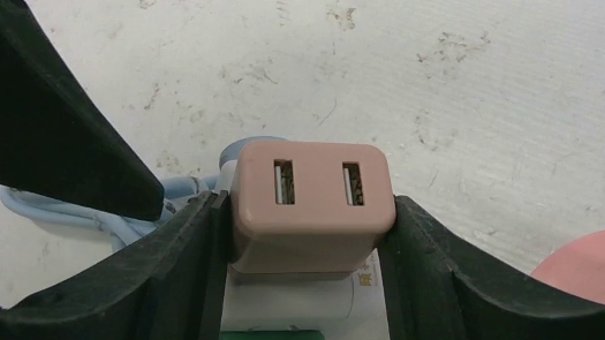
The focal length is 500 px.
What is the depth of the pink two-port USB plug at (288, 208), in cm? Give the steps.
Physical span ~ 4.0 cm
Endpoints: (231, 210), (395, 207)
Span in pixels = sqrt((395 - 231)**2 + (210 - 207)**2) = 164 px
Distance from the camera = focal length * physical span / span in pixels = 500 * 4.0 / 164 = 12.2 cm
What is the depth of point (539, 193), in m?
0.221
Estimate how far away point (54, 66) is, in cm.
15.0
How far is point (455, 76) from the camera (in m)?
0.257
